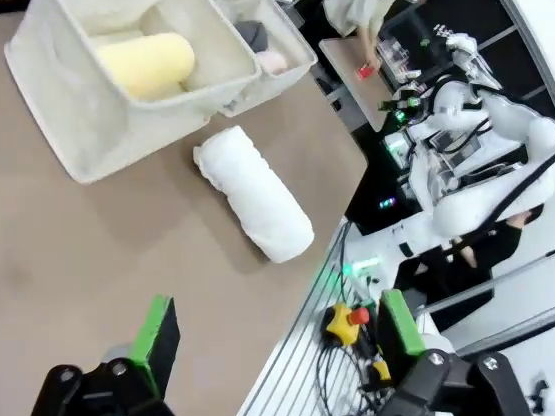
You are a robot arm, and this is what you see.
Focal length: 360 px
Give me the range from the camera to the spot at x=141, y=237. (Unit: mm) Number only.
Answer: 392
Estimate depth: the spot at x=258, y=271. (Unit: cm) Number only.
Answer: 52.2
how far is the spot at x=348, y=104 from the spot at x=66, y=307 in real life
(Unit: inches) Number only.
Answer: 99.4
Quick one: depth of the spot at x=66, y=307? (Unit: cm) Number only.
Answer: 29.0
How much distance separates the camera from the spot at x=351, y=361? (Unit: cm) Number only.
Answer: 86.1
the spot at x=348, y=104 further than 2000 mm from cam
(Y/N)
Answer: Y
